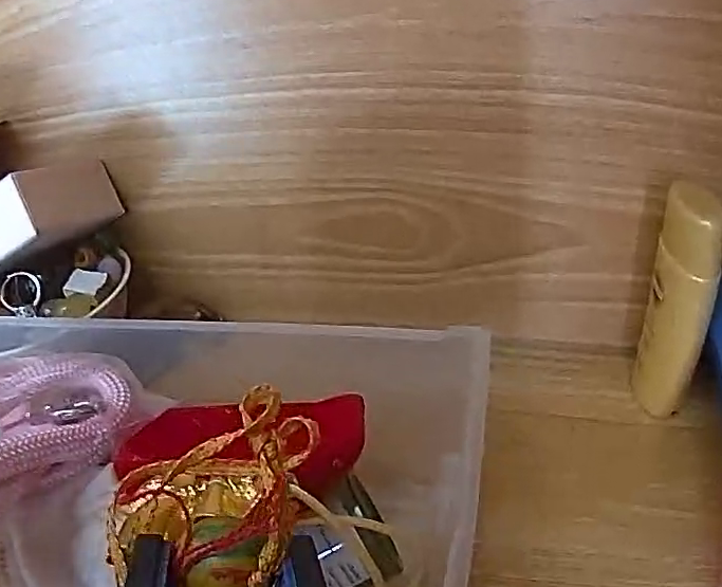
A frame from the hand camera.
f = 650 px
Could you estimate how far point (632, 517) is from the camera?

~24.0 centimeters

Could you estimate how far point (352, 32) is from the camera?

~27.5 centimeters

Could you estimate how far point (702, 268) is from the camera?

~23.7 centimeters

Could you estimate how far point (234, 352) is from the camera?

~23.7 centimeters

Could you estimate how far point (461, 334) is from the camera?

~21.7 centimeters

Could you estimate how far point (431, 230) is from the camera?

~31.7 centimeters

